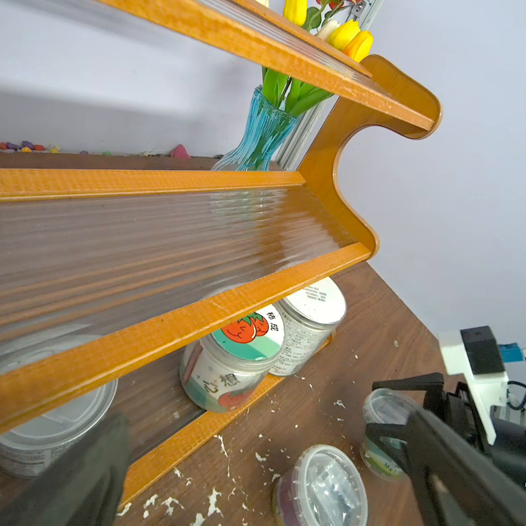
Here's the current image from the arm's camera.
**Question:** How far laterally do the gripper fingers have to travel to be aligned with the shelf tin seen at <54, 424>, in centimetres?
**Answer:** 13.1 cm left

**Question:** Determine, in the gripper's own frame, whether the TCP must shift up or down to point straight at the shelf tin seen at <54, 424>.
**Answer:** down

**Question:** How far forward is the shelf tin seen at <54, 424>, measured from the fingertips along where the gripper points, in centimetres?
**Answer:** 5.8 cm

